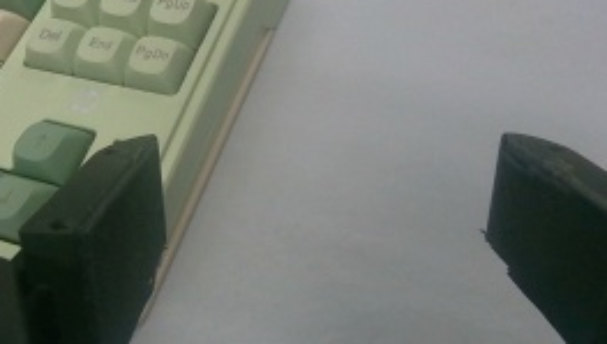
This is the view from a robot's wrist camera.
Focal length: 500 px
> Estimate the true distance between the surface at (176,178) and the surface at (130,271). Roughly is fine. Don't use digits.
Seven centimetres
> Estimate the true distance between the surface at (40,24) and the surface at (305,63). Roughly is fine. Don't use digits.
Nine centimetres
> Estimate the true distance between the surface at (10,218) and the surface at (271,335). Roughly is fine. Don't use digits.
Eight centimetres
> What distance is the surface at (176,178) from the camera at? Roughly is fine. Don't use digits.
Fifteen centimetres
